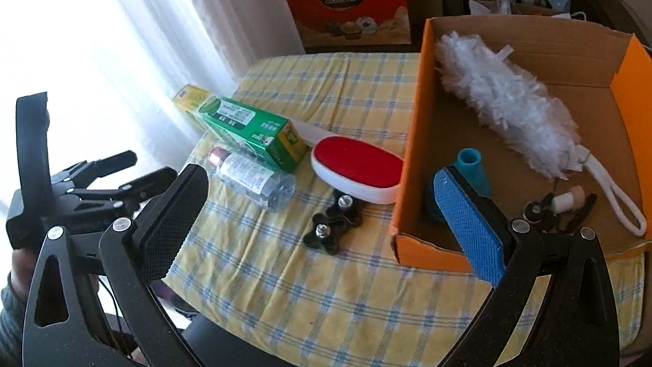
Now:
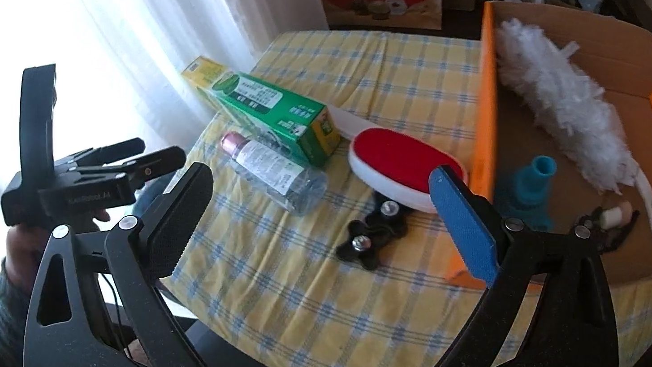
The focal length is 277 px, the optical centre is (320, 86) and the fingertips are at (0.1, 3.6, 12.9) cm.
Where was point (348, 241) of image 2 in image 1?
[312, 230]
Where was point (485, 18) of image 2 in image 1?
[424, 34]
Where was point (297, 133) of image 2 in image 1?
[266, 143]
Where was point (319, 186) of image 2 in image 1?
[288, 187]
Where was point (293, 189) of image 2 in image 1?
[267, 189]
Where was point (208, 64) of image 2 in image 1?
[194, 90]
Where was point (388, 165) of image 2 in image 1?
[344, 167]
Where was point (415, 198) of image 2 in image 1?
[369, 192]
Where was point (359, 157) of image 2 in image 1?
[319, 161]
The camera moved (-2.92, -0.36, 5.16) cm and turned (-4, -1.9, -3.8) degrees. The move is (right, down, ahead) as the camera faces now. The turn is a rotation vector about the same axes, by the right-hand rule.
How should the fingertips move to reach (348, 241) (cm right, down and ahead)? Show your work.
In image 1: (312, 230)
Lens distortion: too large to triangulate
Estimated depth ≈ 19.0 cm
Right of the camera ≈ 2.2 cm
Down from the camera ≈ 12.0 cm
Offset = (right, down, depth) - fingertips = (2.2, 12.0, 19.0) - (0.1, 3.6, 12.9) = (2.1, 8.4, 6.1) cm
Between the fingers? no
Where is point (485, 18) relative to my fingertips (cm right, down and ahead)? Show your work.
In image 1: (424, 34)
Lens distortion: too large to triangulate
Estimated depth ≈ 22.0 cm
Right of the camera ≈ 15.4 cm
Down from the camera ≈ -6.3 cm
Offset = (right, down, depth) - fingertips = (15.4, -6.3, 22.0) - (0.1, 3.6, 12.9) = (15.3, -9.9, 9.1) cm
Between the fingers? no
